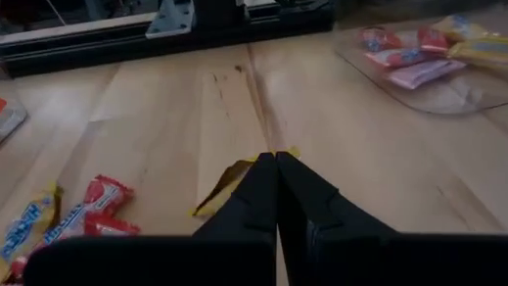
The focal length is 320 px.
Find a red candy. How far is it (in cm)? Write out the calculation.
Location: (103, 225)
Edges: (85, 224), (133, 224)
Size in the image = 133 - 85 = 48 px
Real size: about 2.2 cm
Depth = focal length * real size / size in the image = 320 * 2.2 / 48 = 14.7 cm
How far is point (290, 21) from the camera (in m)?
0.344
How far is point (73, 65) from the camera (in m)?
0.349
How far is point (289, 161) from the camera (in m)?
0.097
